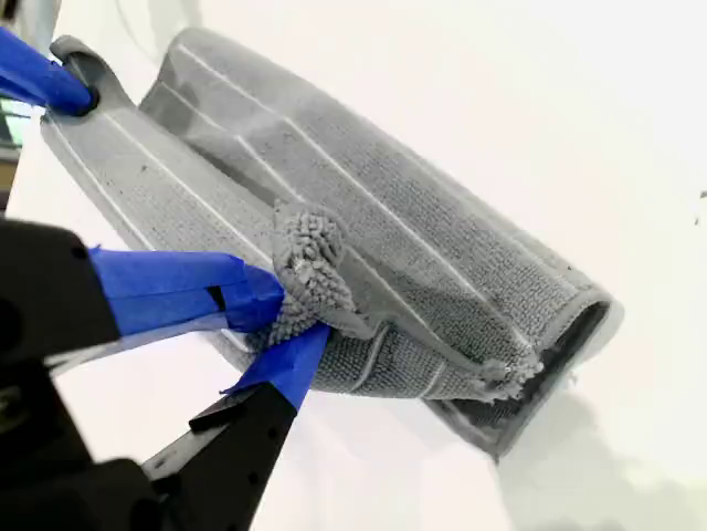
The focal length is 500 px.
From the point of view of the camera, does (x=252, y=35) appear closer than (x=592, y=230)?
No

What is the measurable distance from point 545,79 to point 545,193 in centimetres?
4.4

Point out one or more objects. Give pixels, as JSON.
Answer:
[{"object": "towel", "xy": [420, 254]}]

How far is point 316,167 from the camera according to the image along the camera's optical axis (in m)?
0.208

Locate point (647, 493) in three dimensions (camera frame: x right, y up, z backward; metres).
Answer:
(0.091, -0.072, -0.156)

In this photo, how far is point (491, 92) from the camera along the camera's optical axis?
205 millimetres

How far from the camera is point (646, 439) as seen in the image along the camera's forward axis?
0.520 feet

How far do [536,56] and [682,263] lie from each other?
0.094m

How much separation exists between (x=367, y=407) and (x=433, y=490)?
0.148 feet

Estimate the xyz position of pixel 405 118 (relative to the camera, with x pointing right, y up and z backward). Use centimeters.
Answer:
(2.2, 6.7, -23.1)

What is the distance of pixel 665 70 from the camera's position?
0.162 metres

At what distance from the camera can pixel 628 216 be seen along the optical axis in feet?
0.546

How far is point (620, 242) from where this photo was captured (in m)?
0.167

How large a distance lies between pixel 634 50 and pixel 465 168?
0.071 m

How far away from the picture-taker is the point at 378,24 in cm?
24.1

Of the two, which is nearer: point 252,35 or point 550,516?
point 550,516

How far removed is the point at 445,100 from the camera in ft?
0.718
